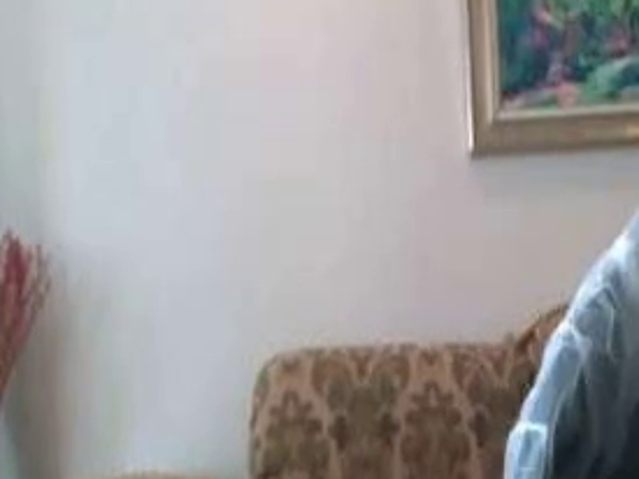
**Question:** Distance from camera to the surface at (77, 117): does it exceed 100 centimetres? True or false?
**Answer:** True.

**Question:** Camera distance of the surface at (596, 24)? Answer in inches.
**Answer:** 86.1 inches.

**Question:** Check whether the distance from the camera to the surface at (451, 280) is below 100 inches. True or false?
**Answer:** True.

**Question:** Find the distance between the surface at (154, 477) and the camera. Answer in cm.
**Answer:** 203.1 centimetres.

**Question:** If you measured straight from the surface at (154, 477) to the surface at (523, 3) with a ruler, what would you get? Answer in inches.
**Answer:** 56.5 inches.

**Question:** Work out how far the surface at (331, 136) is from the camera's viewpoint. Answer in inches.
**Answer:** 90.1 inches.

